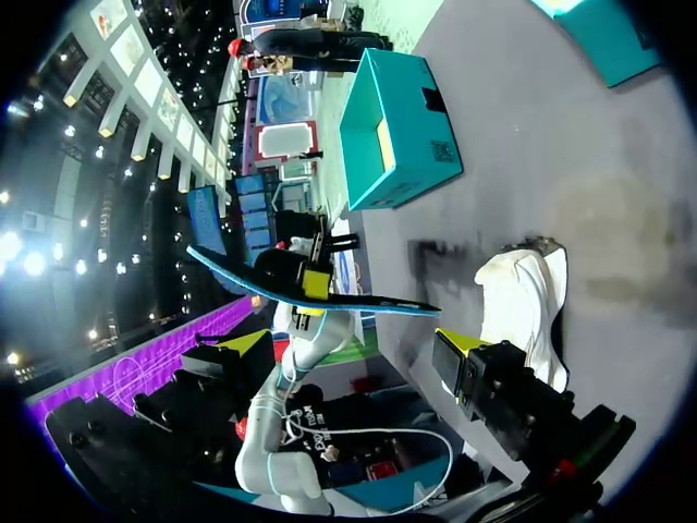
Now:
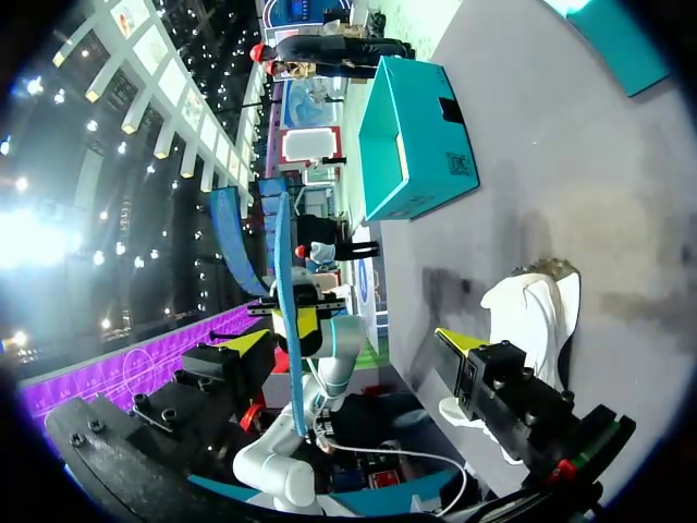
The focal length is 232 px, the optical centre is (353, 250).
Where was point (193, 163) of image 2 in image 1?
[170, 164]
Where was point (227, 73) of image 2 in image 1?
[202, 71]
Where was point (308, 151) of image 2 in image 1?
[284, 147]
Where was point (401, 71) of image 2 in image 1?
[385, 63]
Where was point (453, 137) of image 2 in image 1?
[436, 126]
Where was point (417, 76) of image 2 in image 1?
[400, 68]
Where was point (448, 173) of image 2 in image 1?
[432, 160]
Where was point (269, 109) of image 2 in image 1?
[245, 106]
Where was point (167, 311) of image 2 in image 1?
[151, 316]
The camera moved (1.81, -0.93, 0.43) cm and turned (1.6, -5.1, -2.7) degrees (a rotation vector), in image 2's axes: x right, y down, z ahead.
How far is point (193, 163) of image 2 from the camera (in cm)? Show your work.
Same point in image 1: (170, 164)
Lens distortion: too large to triangulate
Estimated depth ≈ 572.9 cm
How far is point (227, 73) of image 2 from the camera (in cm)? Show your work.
Same point in image 1: (202, 71)
Lens distortion: too large to triangulate
Estimated depth ≈ 584.2 cm
